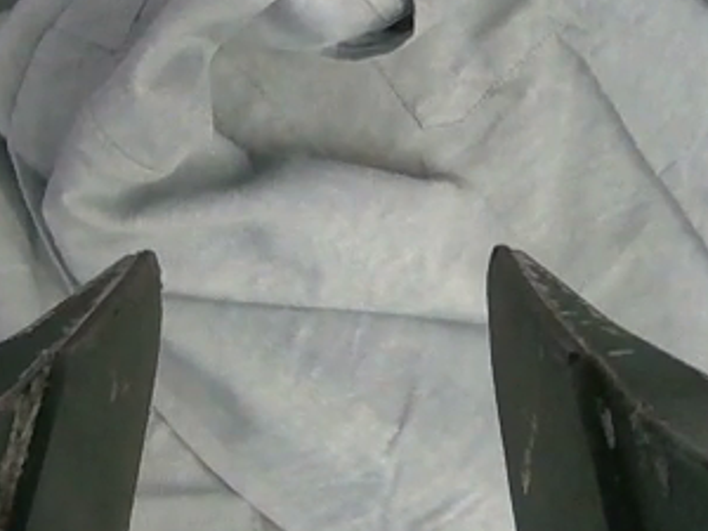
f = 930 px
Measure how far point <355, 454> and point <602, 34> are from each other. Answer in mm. 207 mm
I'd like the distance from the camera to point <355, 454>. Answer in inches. 14.7 in
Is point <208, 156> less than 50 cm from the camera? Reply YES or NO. YES
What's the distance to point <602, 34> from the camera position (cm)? 40.0 cm
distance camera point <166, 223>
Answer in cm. 29.8 cm
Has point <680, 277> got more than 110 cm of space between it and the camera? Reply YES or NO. NO
